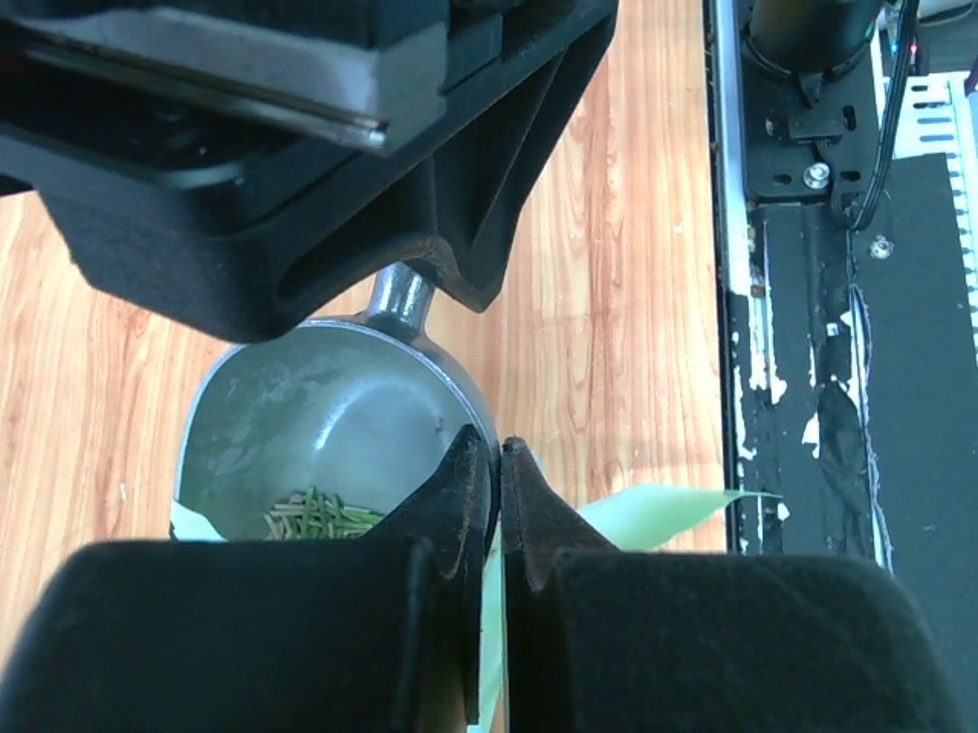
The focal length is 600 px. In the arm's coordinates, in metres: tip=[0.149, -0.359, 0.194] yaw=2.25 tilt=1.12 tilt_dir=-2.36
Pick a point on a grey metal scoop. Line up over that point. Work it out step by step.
Grey metal scoop: at (352, 405)
Where the gripper would land: (495, 446)
Offset right in the image ≈ -0.045 m
Offset up in the image ≈ 0.013 m
Image right, in the arm's axes = (cos(yaw), sin(yaw)) = (cos(2.25), sin(2.25)) = (-0.628, 0.778)
Image up, in the arm's axes = (-sin(yaw), cos(yaw)) = (-0.778, -0.628)
Move = offset right · image right + offset up · image up = -0.045 · (-0.628, 0.778) + 0.013 · (-0.778, -0.628) = (0.018, -0.043) m
New position = tip + move = (0.149, -0.359) + (0.018, -0.043) = (0.167, -0.402) m
Length of the move = √(0.018² + (-0.043)²) = 0.047 m
Lined up before the move (within 0.02 m)? 0.047 ≥ 0.02, so no
